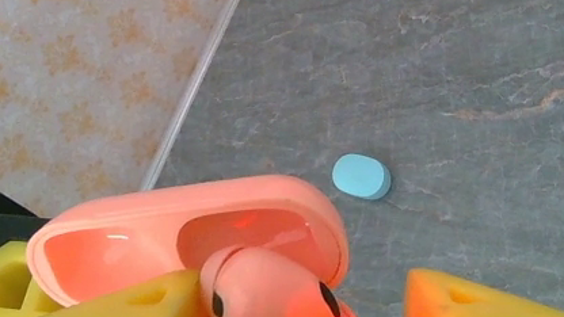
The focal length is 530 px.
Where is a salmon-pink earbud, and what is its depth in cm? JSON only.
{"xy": [263, 298], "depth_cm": 8.1}
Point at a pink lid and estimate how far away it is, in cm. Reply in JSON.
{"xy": [103, 247], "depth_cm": 9.7}
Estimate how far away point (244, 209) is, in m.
0.084
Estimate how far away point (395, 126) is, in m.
0.556
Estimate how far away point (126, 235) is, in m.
0.094
